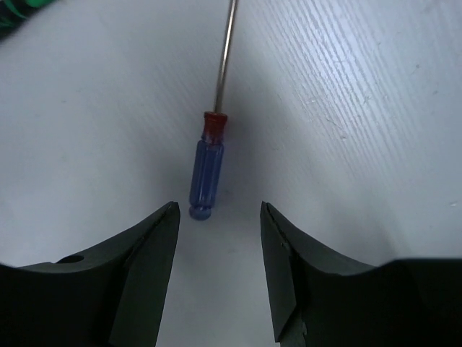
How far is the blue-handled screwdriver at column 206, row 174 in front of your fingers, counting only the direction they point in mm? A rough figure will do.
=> 36 millimetres
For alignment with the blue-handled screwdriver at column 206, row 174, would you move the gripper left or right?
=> left
